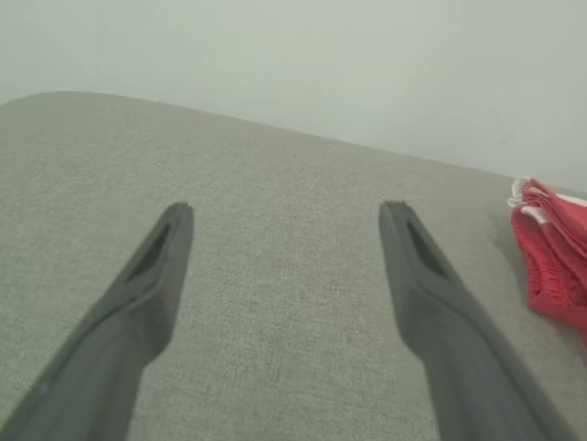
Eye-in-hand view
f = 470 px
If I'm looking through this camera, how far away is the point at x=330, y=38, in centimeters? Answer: Depth: 61.9 cm.
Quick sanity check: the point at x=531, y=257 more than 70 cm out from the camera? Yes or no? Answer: No
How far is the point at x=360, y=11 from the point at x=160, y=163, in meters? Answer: It comes to 0.376 m.
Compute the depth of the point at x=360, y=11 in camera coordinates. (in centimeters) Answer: Roughly 60.0 cm.
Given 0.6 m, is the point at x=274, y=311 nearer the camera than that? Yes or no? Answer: Yes
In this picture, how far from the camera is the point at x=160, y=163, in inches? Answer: 14.8 in or so.
